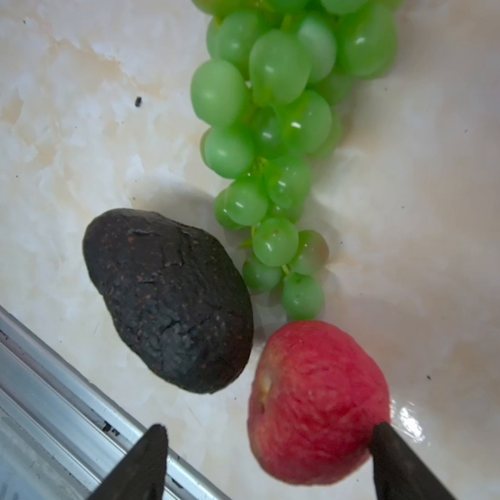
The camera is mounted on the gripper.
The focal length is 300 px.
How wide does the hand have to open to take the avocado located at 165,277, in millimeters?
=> 51 millimeters
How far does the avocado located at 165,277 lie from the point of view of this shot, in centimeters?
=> 11.0 centimeters
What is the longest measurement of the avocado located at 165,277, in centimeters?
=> 7.8 centimeters
